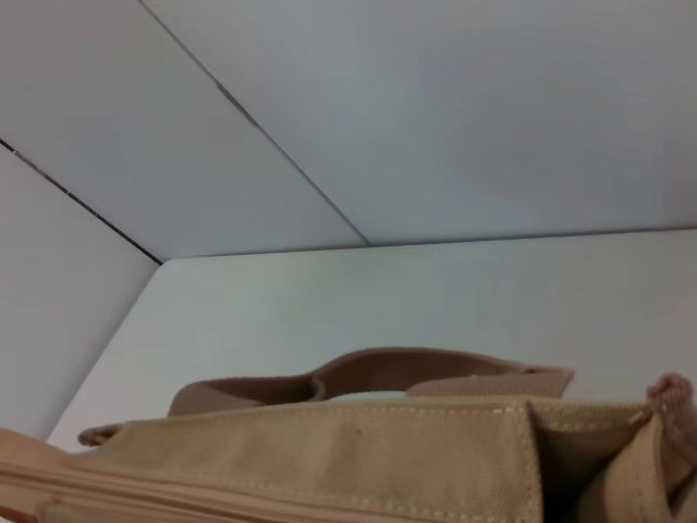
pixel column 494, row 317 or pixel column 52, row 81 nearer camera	Pixel column 494, row 317.
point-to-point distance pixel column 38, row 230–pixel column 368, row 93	532 mm.
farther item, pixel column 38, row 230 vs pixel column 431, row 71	Pixel column 38, row 230.
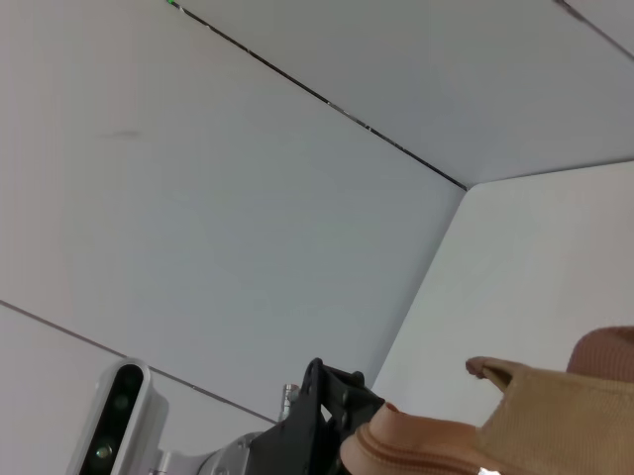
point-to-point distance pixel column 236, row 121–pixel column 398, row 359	363 mm.
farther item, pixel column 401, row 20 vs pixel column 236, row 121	Pixel column 236, row 121.
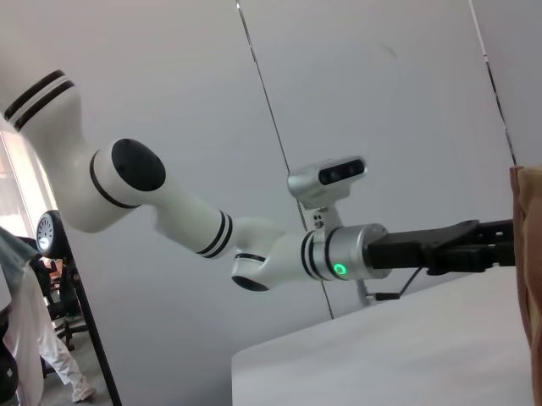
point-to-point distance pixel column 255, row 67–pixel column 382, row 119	240 mm.
